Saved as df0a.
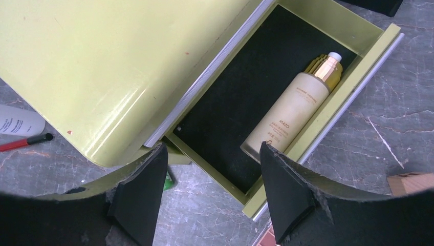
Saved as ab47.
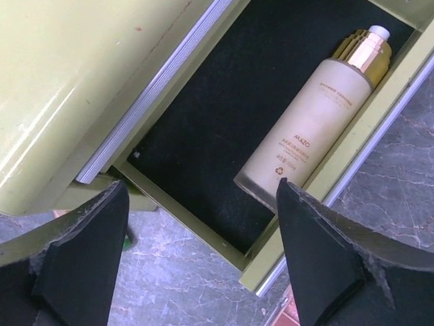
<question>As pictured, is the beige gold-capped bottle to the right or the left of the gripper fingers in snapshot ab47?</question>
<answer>right</answer>
